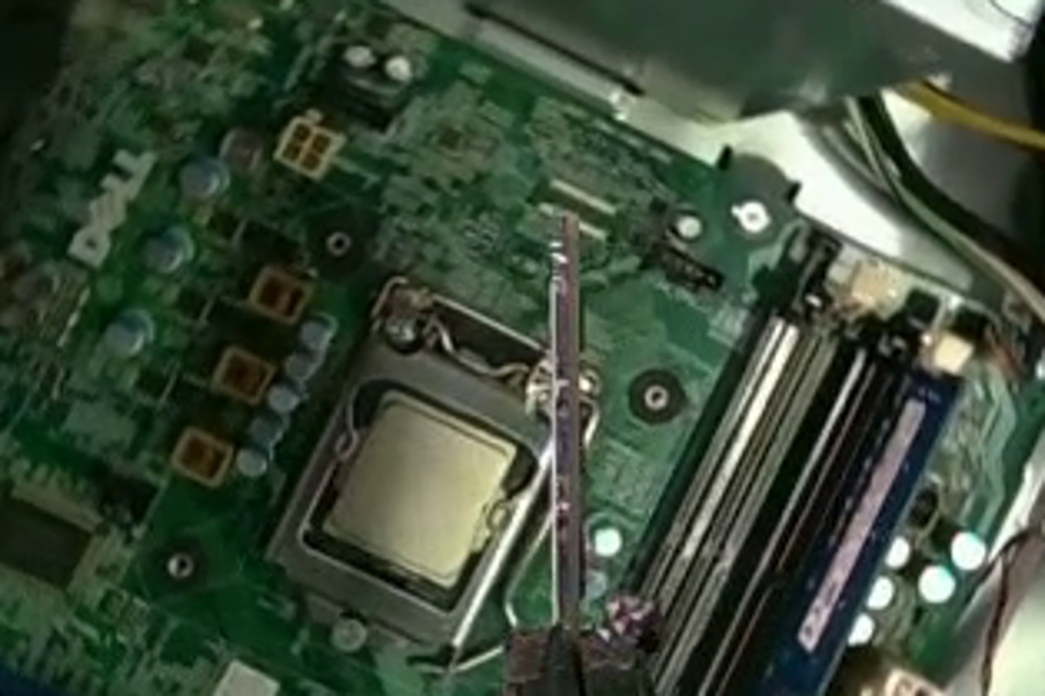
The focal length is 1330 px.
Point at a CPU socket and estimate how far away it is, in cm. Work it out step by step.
Position in the image: (414, 507)
Edge pixels: (367, 616), (498, 325)
Size in the image = sqrt((498 - 367)^2 + (616 - 325)^2) = 319 px
Real size ≈ 6.6 cm
Depth = focal length * real size / size in the image = 1330 * 6.6 / 319 = 27.5 cm
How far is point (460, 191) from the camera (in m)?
0.281
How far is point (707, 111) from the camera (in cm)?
27.7
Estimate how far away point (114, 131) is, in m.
0.278
